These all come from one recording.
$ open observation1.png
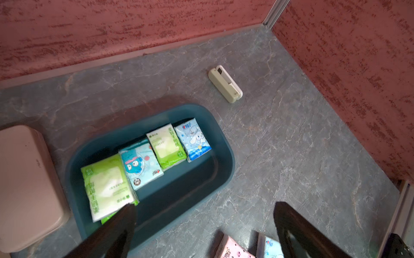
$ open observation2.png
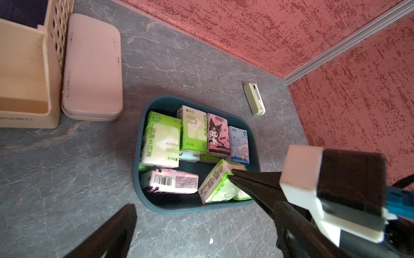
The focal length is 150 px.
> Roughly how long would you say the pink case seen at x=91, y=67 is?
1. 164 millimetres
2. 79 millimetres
1
